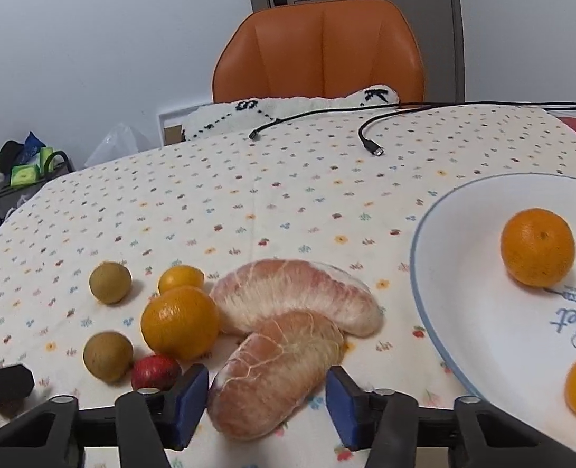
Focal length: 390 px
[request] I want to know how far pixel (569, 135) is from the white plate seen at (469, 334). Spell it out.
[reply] thirty-seven centimetres
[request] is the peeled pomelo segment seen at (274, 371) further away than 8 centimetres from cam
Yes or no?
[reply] yes
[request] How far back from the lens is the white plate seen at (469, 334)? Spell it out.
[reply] sixteen centimetres
